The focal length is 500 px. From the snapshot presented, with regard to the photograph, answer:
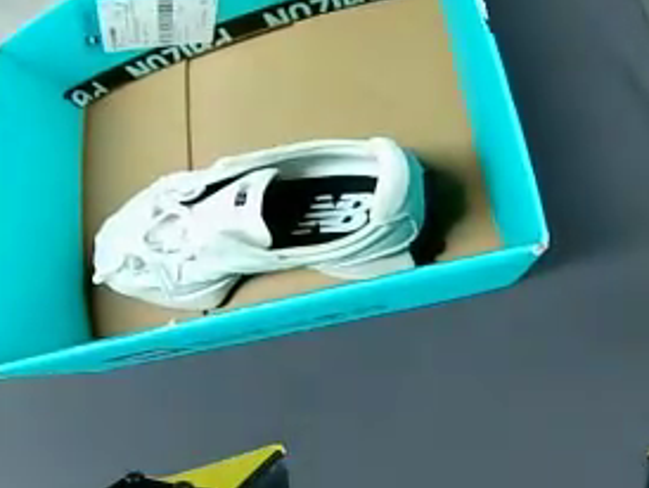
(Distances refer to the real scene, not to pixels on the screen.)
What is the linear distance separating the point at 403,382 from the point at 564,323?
13.3 cm

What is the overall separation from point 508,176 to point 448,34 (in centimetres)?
19.7

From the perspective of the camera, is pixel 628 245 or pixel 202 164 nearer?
pixel 628 245

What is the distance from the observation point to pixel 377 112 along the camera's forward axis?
0.409 m

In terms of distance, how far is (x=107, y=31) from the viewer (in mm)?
400

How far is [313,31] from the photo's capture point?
44.1 cm

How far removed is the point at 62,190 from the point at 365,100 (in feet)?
1.027

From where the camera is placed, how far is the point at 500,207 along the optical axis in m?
0.319

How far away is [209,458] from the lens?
1.326ft

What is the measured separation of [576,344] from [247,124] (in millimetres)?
338

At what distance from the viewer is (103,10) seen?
0.371 meters

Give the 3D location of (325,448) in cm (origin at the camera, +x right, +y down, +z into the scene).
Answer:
(-0.5, 16.2, 37.7)

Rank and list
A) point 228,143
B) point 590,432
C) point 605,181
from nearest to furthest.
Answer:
1. point 590,432
2. point 605,181
3. point 228,143

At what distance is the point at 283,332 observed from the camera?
15.32 inches

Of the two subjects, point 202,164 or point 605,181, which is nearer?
point 605,181

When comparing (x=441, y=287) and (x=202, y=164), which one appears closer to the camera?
(x=441, y=287)

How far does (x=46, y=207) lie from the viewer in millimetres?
426

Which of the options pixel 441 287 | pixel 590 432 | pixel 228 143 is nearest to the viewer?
pixel 441 287

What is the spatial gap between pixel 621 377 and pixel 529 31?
1.023 feet

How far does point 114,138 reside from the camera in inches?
19.06

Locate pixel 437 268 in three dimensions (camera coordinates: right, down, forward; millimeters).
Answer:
(51, 11, 223)

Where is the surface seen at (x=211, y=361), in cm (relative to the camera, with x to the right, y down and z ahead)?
(-10.1, 9.8, 41.7)

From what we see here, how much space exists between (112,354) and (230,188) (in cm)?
13.5
